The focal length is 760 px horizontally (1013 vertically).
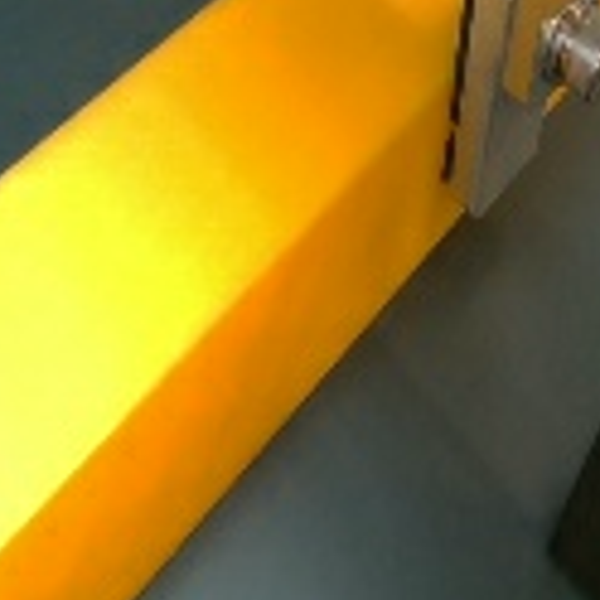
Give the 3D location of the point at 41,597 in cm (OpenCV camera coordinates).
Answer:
(-3.3, 2.9, 10.2)

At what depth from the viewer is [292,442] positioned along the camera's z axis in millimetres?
135

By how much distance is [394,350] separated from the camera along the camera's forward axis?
14.1 cm

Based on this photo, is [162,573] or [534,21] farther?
[162,573]

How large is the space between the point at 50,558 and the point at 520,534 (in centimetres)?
7.3

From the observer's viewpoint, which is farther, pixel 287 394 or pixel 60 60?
pixel 60 60

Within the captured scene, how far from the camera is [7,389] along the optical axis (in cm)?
9.8

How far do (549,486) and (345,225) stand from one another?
5.0cm

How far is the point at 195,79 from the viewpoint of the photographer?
11.8 centimetres

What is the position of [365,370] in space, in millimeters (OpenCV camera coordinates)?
(12, 10, 140)

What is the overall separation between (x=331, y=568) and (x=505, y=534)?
0.029 meters

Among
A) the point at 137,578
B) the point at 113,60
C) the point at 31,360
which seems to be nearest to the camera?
the point at 31,360

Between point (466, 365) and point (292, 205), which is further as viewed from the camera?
point (466, 365)

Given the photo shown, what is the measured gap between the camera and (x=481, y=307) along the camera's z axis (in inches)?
5.65

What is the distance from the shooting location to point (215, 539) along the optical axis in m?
0.129

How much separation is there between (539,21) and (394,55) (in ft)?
0.081

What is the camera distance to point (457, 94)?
0.389 ft

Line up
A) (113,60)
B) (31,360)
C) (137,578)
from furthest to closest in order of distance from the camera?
1. (113,60)
2. (137,578)
3. (31,360)

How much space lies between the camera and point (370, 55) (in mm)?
119

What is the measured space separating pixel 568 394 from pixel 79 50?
0.123 m

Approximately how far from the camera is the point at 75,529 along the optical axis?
0.100m

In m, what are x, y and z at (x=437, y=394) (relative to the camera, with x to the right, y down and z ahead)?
(0.025, 0.013, 0.137)

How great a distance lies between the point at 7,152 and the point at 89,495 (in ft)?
0.288
